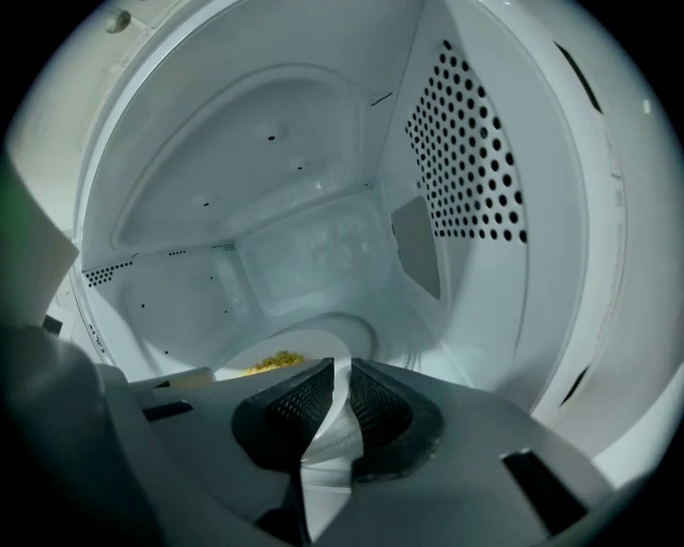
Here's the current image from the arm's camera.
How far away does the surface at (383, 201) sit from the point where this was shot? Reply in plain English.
The distance from the camera to the surface at (383, 201) is 19.6 cm.
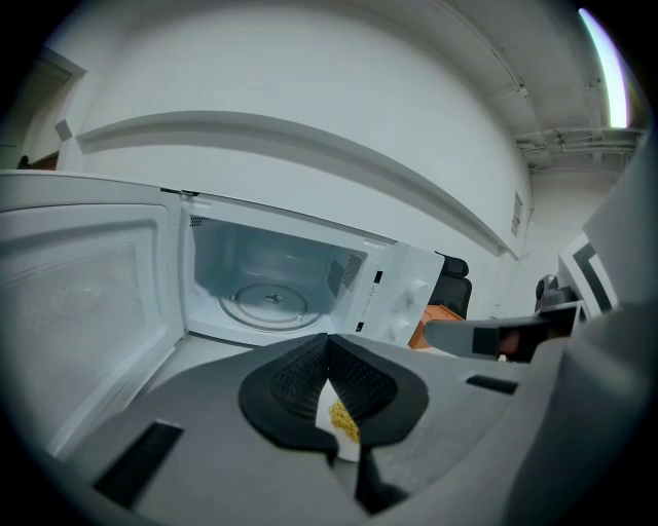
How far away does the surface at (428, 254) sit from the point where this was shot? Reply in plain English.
The distance from the camera to the surface at (428, 254) is 23.0 cm.
